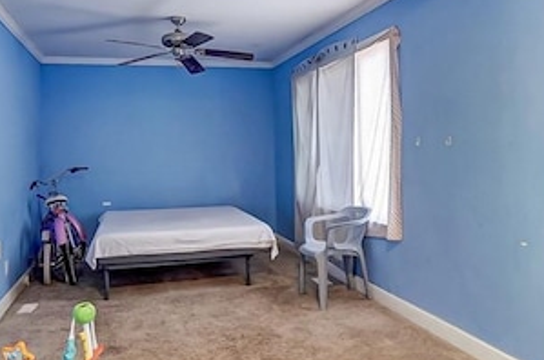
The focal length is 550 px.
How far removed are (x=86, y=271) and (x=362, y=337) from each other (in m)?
3.24

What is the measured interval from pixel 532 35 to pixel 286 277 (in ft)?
10.6

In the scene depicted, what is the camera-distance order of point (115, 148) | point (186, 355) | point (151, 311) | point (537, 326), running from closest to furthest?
1. point (537, 326)
2. point (186, 355)
3. point (151, 311)
4. point (115, 148)

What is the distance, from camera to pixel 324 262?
13.4 ft

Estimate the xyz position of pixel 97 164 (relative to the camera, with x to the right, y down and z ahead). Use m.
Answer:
(-2.07, -0.20, 6.65)

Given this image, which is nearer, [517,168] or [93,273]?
[517,168]

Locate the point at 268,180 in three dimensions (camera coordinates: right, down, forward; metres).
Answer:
(-0.03, 0.00, 7.12)

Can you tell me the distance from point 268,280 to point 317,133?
1.46 m

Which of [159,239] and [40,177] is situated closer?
[159,239]

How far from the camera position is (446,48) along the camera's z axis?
3.23 m

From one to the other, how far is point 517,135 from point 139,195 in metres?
5.02

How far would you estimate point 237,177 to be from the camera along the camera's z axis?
23.0 feet

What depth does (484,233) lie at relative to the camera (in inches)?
116

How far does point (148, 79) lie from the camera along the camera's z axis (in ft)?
22.0

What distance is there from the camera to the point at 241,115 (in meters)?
7.00

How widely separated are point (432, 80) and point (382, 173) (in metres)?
0.96

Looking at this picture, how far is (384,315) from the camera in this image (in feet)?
12.6

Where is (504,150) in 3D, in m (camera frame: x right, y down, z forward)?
(1.21, -0.16, 2.75)

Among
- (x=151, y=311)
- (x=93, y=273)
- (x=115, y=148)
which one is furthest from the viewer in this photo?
(x=115, y=148)

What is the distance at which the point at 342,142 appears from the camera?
4728 millimetres

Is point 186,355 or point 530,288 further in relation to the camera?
point 186,355

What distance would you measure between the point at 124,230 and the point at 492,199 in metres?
3.21

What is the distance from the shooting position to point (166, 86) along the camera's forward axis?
677 centimetres
